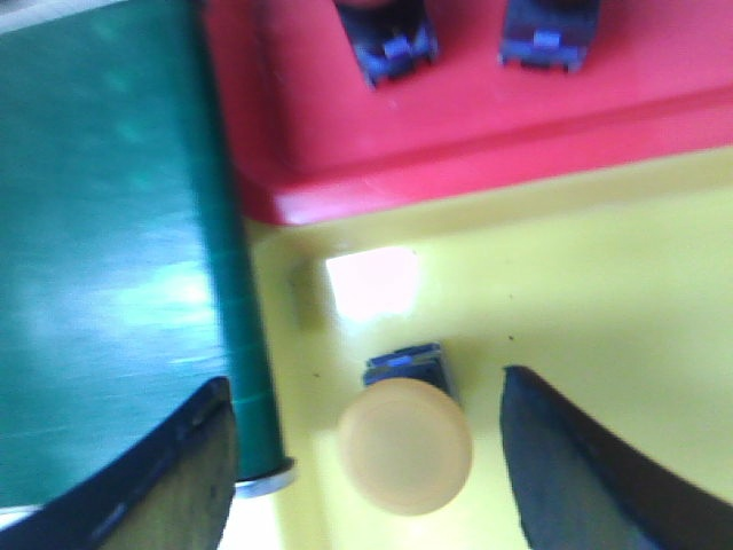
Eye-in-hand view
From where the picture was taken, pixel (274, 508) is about 219 millimetres away.
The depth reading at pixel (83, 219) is 177 millimetres.
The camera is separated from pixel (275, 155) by 239 millimetres.
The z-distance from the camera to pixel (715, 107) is 184 millimetres.
